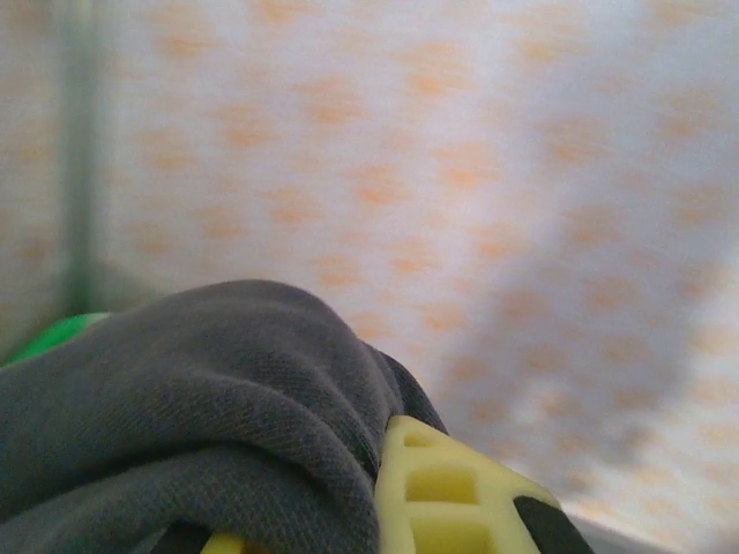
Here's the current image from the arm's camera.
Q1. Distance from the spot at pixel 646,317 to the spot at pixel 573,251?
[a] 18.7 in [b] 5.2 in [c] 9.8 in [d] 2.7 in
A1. [b]

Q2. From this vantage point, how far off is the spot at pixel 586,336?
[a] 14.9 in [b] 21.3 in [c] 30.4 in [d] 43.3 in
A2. [b]

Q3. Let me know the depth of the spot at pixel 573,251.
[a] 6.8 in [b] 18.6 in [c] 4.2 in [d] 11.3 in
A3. [b]

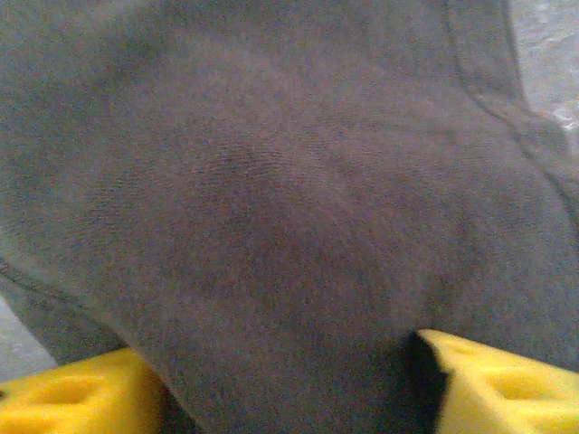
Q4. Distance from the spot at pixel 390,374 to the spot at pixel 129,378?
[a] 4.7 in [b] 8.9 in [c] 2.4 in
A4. [c]

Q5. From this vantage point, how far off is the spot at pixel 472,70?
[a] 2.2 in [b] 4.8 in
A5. [b]

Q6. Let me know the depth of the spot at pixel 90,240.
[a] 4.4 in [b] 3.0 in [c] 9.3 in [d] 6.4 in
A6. [b]

